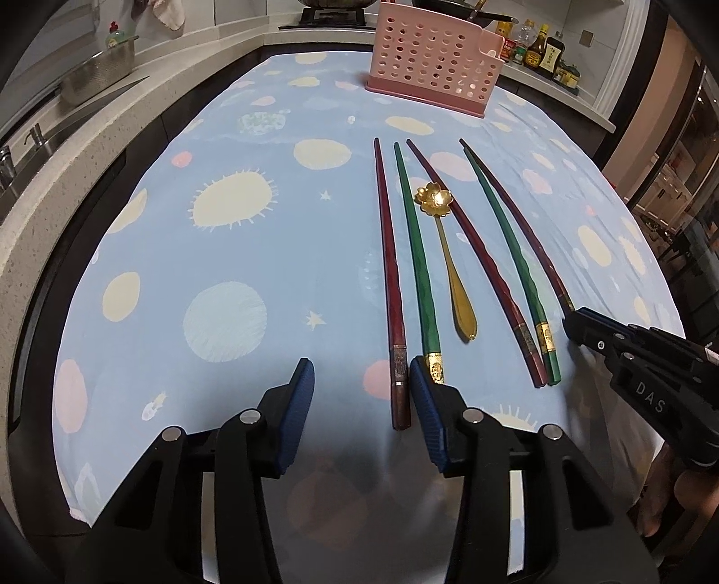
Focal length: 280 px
**Question:** How far are the green chopstick at pixel <417, 265> and the point at <408, 315> from each other? Roughly is fine.
**Answer:** 3 centimeters

**Question:** How far away does the gold flower spoon at pixel <460, 305> sit from the point where this was shot? Roughly is fine.
**Answer:** 15 centimeters

**Question:** how far away is the green chopstick at pixel <417, 265> from the camera in this shot
Roughly is fine.
**Answer:** 16 centimeters

**Question:** What's the distance to the point at <408, 315> from the camera position? Roughly is fine.
**Answer:** 14 centimeters

**Question:** Along the viewing direction, how far away is the point at <202, 252>? Roughly is fine.
**Answer:** 15 centimeters

